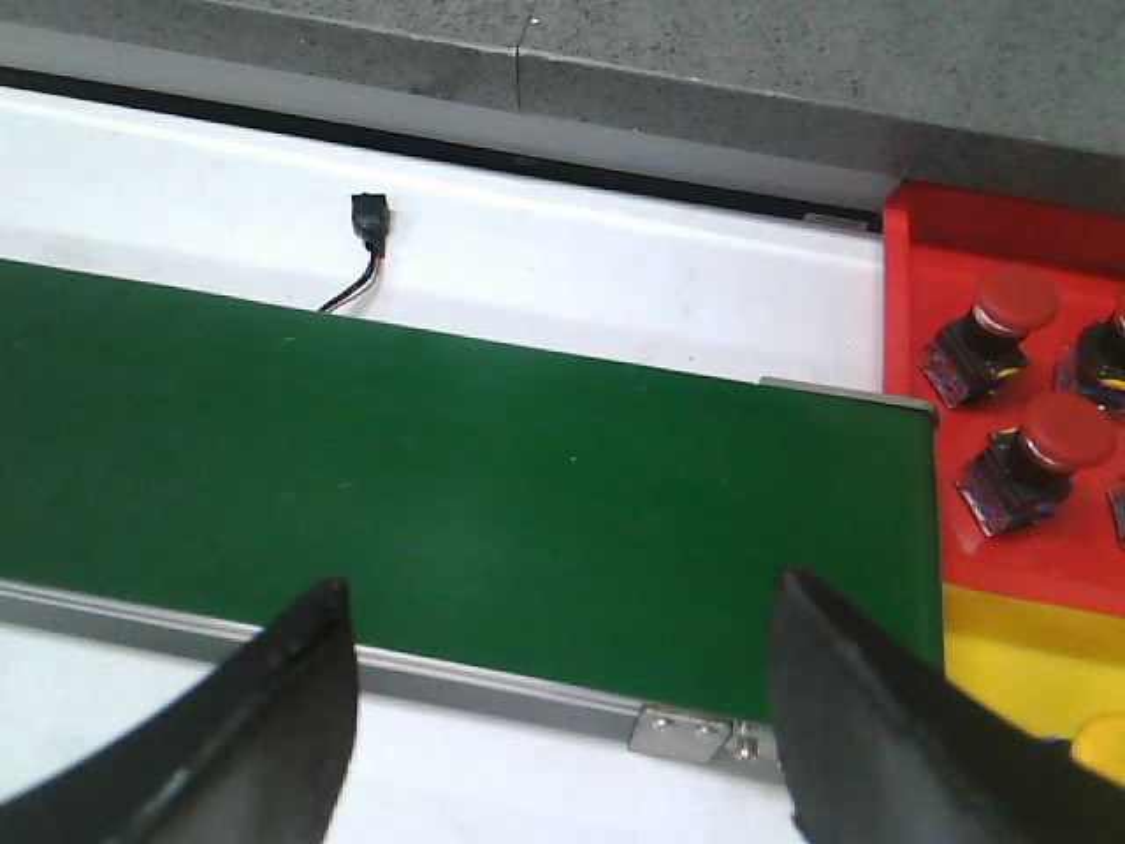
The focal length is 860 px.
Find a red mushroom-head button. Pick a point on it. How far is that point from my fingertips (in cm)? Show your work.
Where the fingertips would meet: at (578, 639), depth ≈ 11.7 cm
Red mushroom-head button: at (1067, 435), depth ≈ 36.6 cm
Forward = object depth - fingertip depth = 36.6 - 11.7 = 24.9 cm
Right of the fingertips ≈ 21.1 cm
Down from the fingertips ≈ -1.8 cm
Distance = √(forward² + right² + down²) = √(24.9² + 21.1² + (-1.8)²) = 32.7 cm
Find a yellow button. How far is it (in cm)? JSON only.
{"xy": [1099, 739], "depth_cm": 30.3}
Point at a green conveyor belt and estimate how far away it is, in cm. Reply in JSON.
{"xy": [540, 514], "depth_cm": 35.1}
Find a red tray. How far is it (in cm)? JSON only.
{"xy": [943, 232], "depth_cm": 51.1}
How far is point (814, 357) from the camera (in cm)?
48.0
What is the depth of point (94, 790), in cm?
6.8
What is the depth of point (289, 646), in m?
0.091
